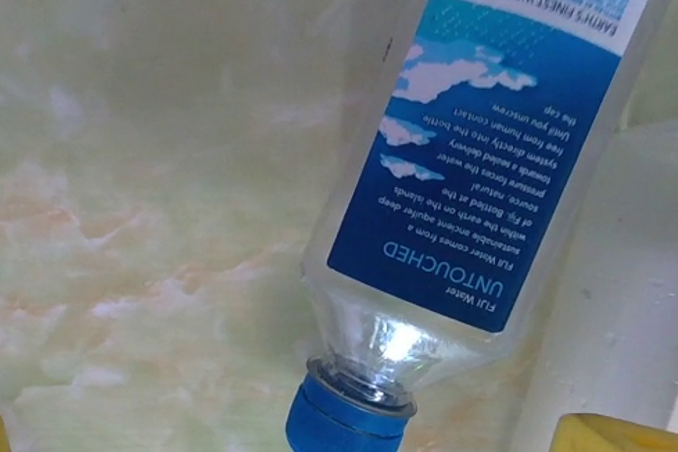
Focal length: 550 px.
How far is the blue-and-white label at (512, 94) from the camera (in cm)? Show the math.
True size ~ 4.0 cm
Edge pixels: (410, 50), (589, 127)
Size in pixels = sqrt((589 - 410)**2 + (127 - 50)**2) = 195 px
Distance from the camera = focal length * true size / size in pixels = 550 * 4.0 / 195 = 11.3 cm
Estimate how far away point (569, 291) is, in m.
0.156
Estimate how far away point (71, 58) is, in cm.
18.1
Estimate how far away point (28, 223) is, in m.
0.189
